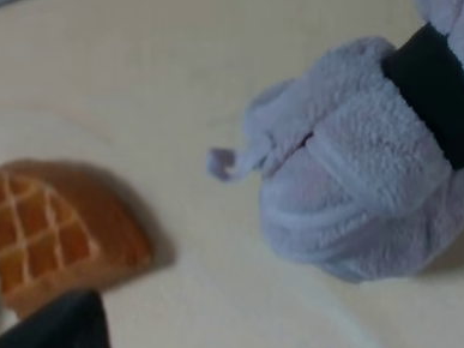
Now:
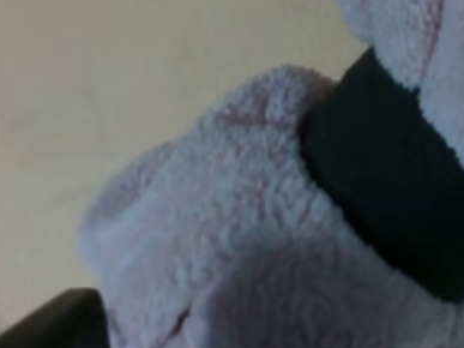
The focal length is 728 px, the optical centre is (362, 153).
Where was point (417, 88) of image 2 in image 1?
[448, 34]
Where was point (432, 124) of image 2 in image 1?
[452, 50]
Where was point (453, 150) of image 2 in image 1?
[460, 62]
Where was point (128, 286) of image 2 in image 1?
[281, 120]
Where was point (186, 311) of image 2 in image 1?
[309, 133]
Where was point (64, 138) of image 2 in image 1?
[231, 86]
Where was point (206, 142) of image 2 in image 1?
[332, 58]
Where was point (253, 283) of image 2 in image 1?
[348, 116]
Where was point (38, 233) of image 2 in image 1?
[202, 144]
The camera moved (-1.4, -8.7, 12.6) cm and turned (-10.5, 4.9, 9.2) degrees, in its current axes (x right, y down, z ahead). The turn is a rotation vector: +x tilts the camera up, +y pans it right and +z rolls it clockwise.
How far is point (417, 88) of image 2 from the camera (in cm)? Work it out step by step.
In image 1: (448, 34)
Lens distortion: small
Without the rotation = (448, 34) rotated by (10.5, -4.9, -9.2) degrees = (356, -115)
Parallax in y = -115 - 88 = -203 px
Pixels from centre = -115 - 153 = -268 px
Depth = (focal length * move down - pixels from centre * move ahead) / parallax = (728 * (-8.7) - (-268) * 12.6) / (-203) = (-6333.6 - (-3376.8)) / (-203) = -2956.8 / (-203) = 14.6 cm
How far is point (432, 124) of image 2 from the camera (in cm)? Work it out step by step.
In image 1: (452, 50)
Lens distortion: small
Without the rotation = (452, 50) rotated by (10.5, -4.9, -9.2) degrees = (363, -99)
Parallax in y = -99 - 124 = -223 px
Pixels from centre = -99 - 153 = -252 px
Depth = (focal length * move down - pixels from centre * move ahead) / parallax = (728 * (-8.7) - (-252) * 12.6) / (-223) = (-6333.6 - (-3175.2)) / (-223) = -3158.4 / (-223) = 14.2 cm
